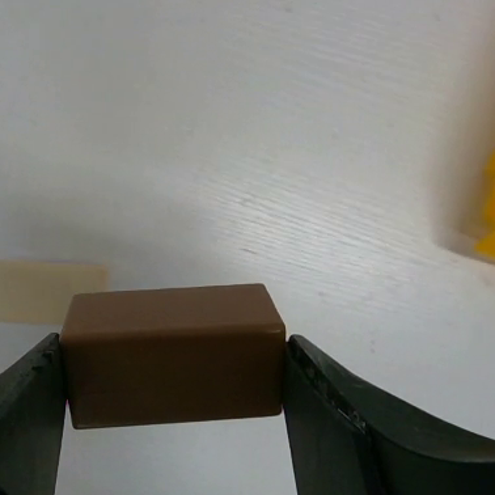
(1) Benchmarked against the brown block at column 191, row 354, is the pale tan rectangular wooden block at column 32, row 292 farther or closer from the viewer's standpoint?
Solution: Farther.
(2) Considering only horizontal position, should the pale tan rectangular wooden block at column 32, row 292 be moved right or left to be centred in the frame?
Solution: Right.
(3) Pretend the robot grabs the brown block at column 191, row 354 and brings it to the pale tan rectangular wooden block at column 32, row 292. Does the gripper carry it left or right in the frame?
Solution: Left.
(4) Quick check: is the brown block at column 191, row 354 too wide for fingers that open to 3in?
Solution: No.
